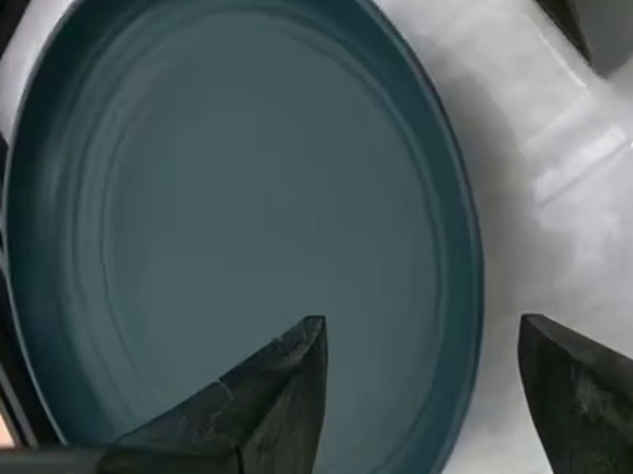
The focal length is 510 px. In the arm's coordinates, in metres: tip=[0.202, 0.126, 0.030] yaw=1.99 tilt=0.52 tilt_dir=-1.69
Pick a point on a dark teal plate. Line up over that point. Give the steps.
Dark teal plate: at (223, 200)
Going straight down, the gripper lands at: (465, 316)
Gap right in the image ≈ -0.093 m
Gap up in the image ≈ 0.030 m
Image right, in the arm's axes = (cos(yaw), sin(yaw)) = (cos(1.99), sin(1.99)) = (-0.407, 0.913)
Image up, in the arm's axes = (-sin(yaw), cos(yaw)) = (-0.913, -0.407)
Move = gap right × image right + gap up × image up = -0.093 × (-0.407, 0.913) + 0.030 × (-0.913, -0.407) = (0.010, -0.097) m
New position = tip + move = (0.202, 0.126) + (0.010, -0.097) = (0.212, 0.029) m
Distance to move = √(0.010² + (-0.097)²) = 0.098 m
Lined up before the move (within 0.02 m)? 0.098 ≥ 0.02, so no
